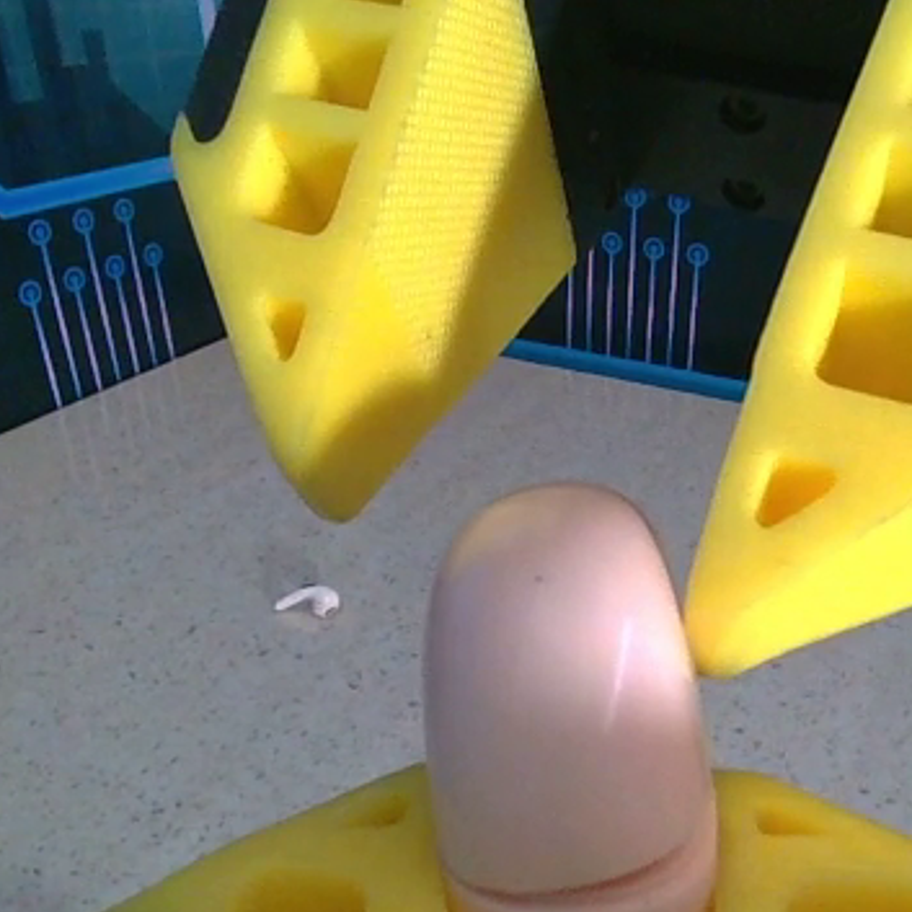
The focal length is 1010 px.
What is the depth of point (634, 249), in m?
0.81
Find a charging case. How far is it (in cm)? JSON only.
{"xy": [556, 698], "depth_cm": 6.5}
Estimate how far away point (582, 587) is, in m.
0.07
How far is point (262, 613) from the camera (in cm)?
50.8
